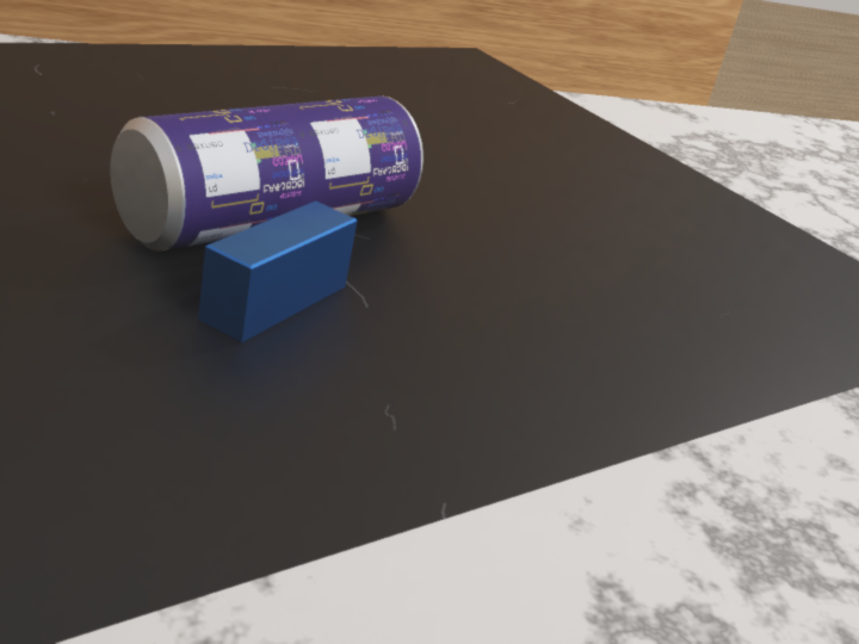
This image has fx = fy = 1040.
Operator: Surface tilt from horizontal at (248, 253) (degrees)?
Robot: About 0 degrees.
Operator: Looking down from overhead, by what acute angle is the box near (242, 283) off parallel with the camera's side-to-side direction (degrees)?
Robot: About 59 degrees.
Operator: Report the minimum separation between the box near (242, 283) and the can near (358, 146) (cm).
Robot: About 1.6 centimetres.
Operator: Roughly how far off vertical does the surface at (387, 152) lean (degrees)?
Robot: About 28 degrees.
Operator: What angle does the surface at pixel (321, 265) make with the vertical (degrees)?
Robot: About 0 degrees.
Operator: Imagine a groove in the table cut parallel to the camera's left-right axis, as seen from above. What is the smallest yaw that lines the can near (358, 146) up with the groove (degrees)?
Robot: About 43 degrees.
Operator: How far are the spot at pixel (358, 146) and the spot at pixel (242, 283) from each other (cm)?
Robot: About 11.3 centimetres.
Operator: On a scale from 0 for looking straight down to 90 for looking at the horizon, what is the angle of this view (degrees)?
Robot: About 61 degrees.
